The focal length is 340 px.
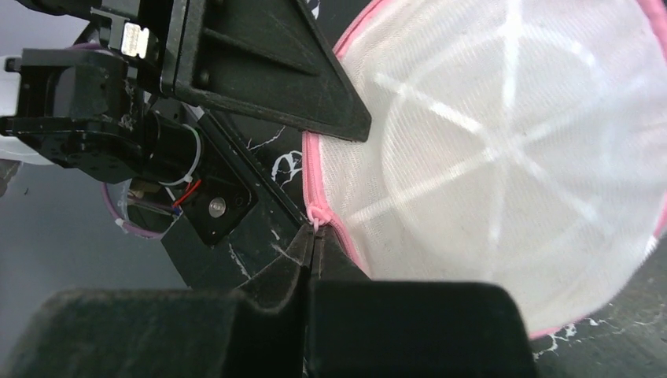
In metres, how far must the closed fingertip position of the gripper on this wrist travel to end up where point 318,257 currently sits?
0.046

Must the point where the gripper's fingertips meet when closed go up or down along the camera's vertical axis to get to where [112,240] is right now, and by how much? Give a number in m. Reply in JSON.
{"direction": "down", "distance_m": 0.037}

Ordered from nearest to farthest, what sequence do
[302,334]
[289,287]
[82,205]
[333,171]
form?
[302,334] → [289,287] → [333,171] → [82,205]

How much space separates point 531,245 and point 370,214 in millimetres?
74

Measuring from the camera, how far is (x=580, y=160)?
152 mm

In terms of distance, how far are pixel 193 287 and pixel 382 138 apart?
25.7 cm

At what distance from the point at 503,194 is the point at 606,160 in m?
0.049

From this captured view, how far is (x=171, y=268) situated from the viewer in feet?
1.122

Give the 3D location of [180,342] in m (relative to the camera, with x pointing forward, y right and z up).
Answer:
(0.030, -0.014, -0.013)

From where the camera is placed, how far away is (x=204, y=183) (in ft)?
1.121

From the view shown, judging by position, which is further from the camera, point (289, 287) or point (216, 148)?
point (216, 148)

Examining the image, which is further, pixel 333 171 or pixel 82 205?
pixel 82 205

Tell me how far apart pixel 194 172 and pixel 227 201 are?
0.047m

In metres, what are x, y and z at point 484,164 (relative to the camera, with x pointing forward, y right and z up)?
(0.154, 0.068, 0.012)

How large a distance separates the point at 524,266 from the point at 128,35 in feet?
0.585

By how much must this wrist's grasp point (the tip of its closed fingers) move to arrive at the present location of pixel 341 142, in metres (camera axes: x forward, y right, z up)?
(0.008, 0.011, 0.040)

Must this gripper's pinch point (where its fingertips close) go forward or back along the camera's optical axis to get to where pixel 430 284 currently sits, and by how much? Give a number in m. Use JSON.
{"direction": "back", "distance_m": 0.115}

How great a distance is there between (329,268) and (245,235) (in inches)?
9.39

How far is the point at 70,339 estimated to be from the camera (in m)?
0.030

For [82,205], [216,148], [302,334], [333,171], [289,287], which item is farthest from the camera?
[82,205]

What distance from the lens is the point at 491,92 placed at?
15.5 cm

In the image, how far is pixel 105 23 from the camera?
0.109m

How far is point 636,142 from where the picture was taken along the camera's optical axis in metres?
0.154

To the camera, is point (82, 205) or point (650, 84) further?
point (82, 205)

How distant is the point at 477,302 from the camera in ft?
0.107

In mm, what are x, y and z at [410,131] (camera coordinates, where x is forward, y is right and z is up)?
(160, 36, 28)

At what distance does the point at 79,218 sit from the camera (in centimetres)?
41.8
